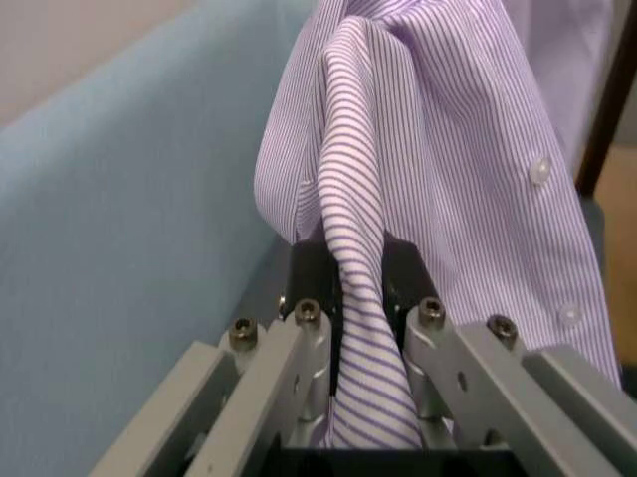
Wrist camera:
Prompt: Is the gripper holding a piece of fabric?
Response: Yes, it is.

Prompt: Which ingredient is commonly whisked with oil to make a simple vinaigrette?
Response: Vinegar.

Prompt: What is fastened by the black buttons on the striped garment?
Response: The visible buttons are not black; they are whitish.

Prompt: If I'm looking through this camera, how far away is the point near (x=130, y=229)? Measure in mm.
Response: 479

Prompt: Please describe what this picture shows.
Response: A metal gripper with black fingertips grasps a purple-and-white striped garment with buttons, beside a light blue surface.

